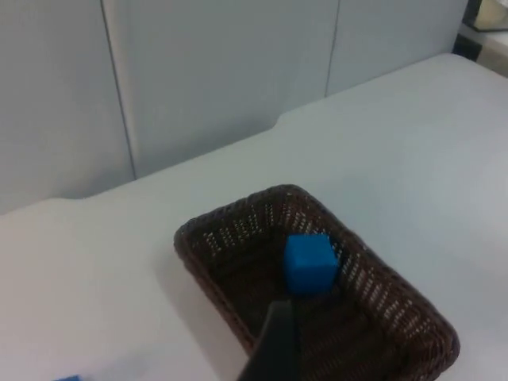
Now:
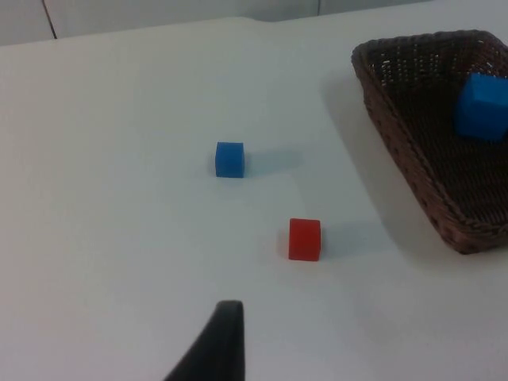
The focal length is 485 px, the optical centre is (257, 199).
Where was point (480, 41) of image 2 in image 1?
[289, 194]
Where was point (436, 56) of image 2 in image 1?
[254, 216]
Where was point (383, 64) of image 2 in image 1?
[208, 238]
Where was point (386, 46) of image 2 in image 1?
[205, 223]
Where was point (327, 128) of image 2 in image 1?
[167, 316]
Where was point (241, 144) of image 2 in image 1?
[75, 380]
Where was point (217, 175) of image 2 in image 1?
out of view
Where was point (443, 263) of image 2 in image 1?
out of view
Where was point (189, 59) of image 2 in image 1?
[0, 268]
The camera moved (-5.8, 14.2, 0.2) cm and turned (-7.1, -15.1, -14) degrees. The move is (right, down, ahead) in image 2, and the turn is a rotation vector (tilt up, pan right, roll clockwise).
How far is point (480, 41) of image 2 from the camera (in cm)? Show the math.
In image 1: (289, 194)
Lens distortion: small
With the camera's turn undone = (289, 194) rotated by (7.1, 15.1, 14) degrees = (430, 157)
Parallax in y = 157 - 41 = 116 px
Pixels from centre = 157 - 199 = -42 px
Depth = (focal length * move down - pixels from centre * move ahead) / parallax = (485 * 14.2 - (-42) * 0.2) / 116 = (6887 - (-8.4)) / 116 = 6895.4 / 116 = 59.4 cm
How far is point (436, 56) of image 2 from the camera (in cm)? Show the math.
In image 1: (254, 216)
Lens distortion: small
With the camera's turn undone = (254, 216) rotated by (7.1, 15.1, 14) degrees = (387, 170)
Parallax in y = 170 - 56 = 114 px
Pixels from centre = 170 - 199 = -29 px
Depth = (focal length * move down - pixels from centre * move ahead) / parallax = (485 * 14.2 - (-29) * 0.2) / 114 = (6887 - (-5.8)) / 114 = 6892.8 / 114 = 60.5 cm
